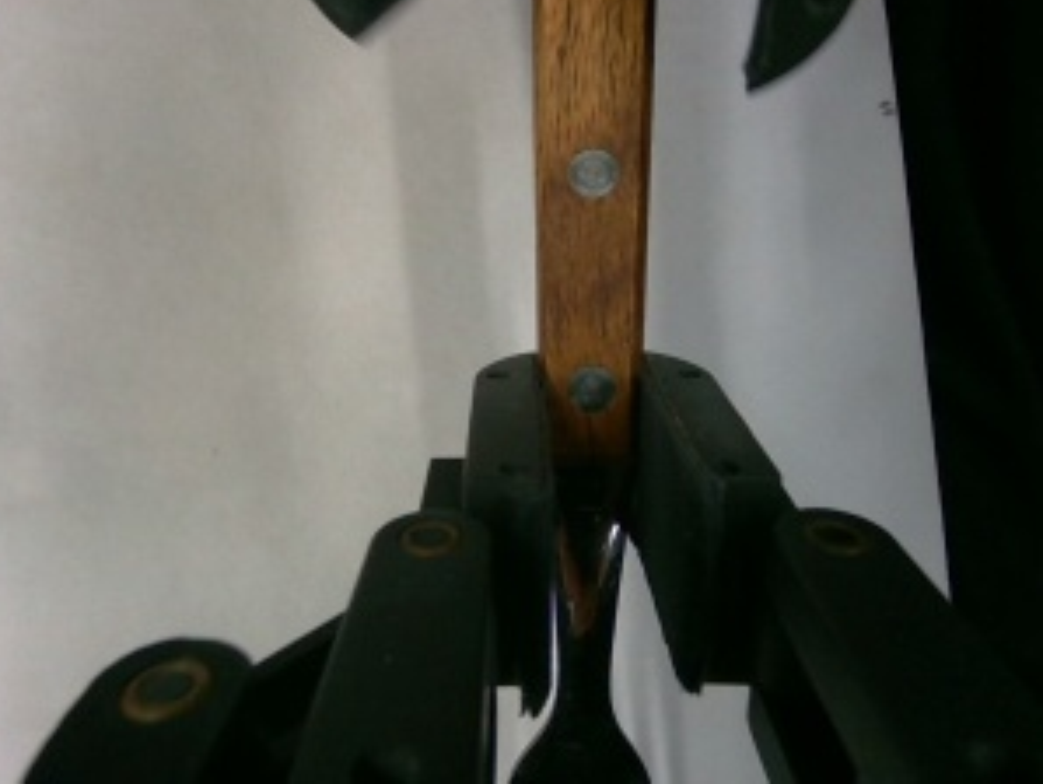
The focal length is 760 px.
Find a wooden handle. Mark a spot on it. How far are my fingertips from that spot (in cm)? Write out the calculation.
Where the fingertips would meet: pixel (589, 415), depth ≈ 11.4 cm
Wooden handle: pixel (579, 68), depth ≈ 7.7 cm
Ahead = object depth - fingertip depth = 7.7 - 11.4 = -3.7 cm
Right of the fingertips ≈ -0.4 cm
Down from the fingertips ≈ -3.8 cm
Total distance = √(ahead² + right² + down²) = √((-3.7)² + (-0.4)² + (-3.8)²) = 5.3 cm
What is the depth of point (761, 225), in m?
0.148
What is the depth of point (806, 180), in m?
0.147
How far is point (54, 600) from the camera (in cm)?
16.1
